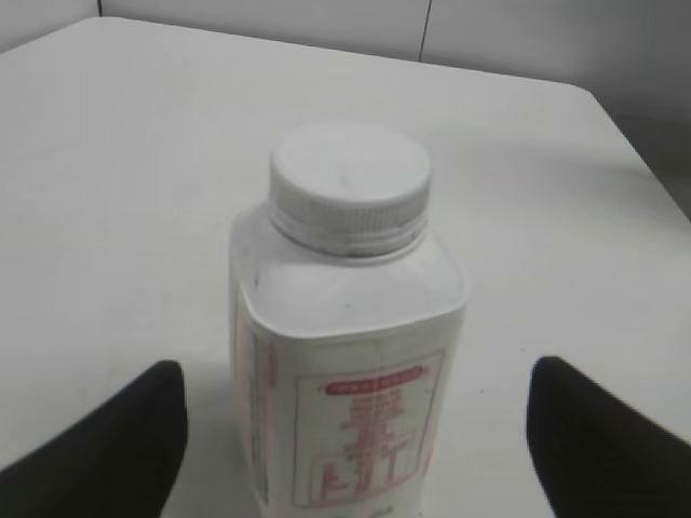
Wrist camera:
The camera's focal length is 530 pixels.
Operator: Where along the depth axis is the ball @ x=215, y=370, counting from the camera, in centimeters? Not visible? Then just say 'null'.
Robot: null
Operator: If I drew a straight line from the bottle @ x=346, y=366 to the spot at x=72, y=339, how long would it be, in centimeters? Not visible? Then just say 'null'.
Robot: 15.7
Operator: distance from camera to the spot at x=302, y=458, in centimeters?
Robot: 14.4
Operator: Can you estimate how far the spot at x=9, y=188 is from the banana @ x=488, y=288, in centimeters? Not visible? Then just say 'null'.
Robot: null
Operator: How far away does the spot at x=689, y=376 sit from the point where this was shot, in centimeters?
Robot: 25.5
